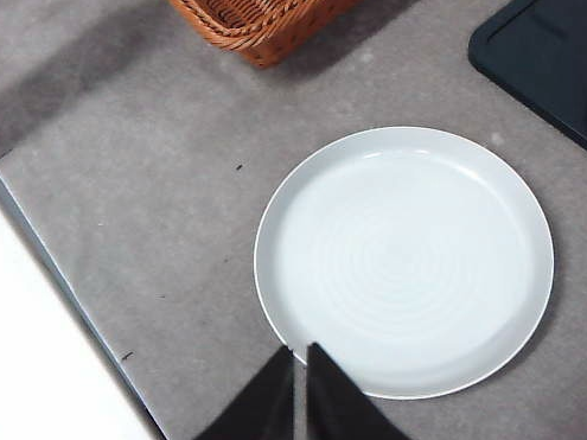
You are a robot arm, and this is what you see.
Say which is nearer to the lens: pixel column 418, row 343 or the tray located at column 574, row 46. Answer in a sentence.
Out of pixel column 418, row 343 and the tray located at column 574, row 46, closest to the camera is pixel column 418, row 343.

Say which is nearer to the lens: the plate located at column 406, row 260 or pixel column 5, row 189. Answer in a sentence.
Out of the plate located at column 406, row 260 and pixel column 5, row 189, closest to the camera is the plate located at column 406, row 260.

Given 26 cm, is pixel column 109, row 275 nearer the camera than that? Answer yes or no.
no

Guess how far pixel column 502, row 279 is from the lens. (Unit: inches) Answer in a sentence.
The camera is separated from pixel column 502, row 279 by 13.1 in.

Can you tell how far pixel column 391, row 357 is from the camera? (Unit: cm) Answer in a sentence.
Seen from the camera, pixel column 391, row 357 lies at a depth of 32.6 cm.

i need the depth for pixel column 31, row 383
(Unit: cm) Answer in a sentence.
Pixel column 31, row 383 is at a depth of 36.7 cm.

